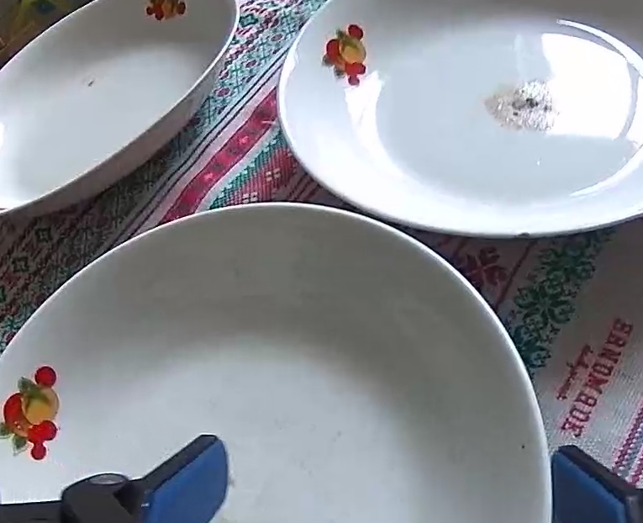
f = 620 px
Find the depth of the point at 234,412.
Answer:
18.4 cm
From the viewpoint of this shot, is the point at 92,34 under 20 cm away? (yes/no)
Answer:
no
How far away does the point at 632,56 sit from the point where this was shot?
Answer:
23.6 cm
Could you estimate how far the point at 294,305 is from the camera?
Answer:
18.5 cm
